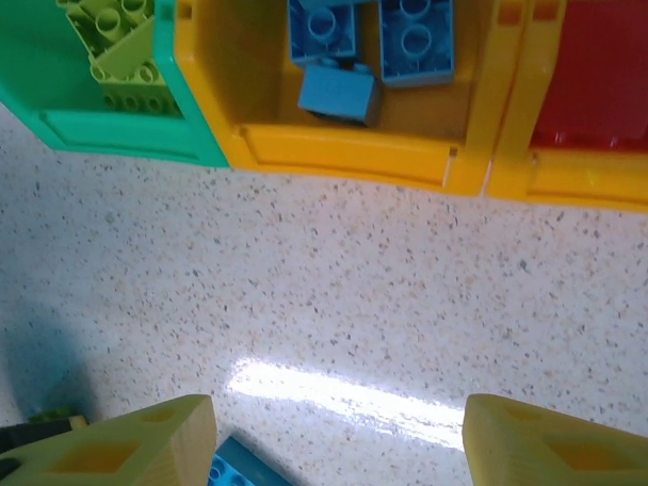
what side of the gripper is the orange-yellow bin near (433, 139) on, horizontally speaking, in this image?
Right
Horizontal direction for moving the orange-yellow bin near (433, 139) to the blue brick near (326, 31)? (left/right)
Left
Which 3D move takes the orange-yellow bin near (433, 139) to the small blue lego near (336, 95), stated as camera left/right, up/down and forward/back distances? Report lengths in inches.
Left: 1.6 in, up: 0.9 in, forward: 0.5 in
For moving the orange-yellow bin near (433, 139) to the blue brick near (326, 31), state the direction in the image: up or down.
Up
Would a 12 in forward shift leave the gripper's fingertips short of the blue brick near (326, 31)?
No
